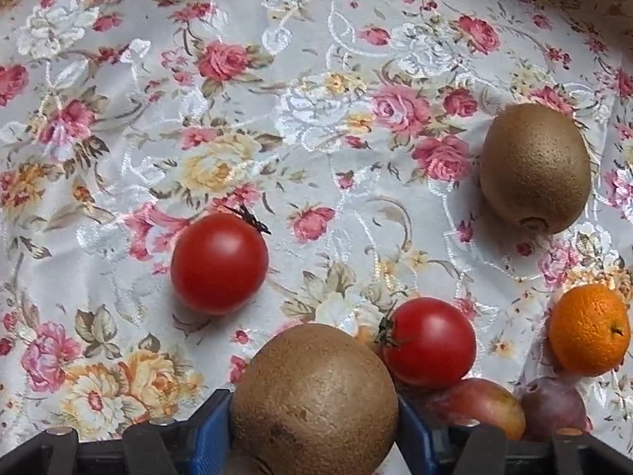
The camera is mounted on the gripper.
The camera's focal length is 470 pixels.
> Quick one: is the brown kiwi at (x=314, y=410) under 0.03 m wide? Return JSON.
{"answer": false}
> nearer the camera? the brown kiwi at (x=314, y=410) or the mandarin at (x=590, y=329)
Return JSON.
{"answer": "brown kiwi"}
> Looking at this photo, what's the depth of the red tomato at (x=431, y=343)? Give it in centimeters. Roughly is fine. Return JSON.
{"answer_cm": 17}
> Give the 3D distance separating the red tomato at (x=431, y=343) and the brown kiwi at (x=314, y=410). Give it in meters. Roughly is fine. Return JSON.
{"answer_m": 0.06}
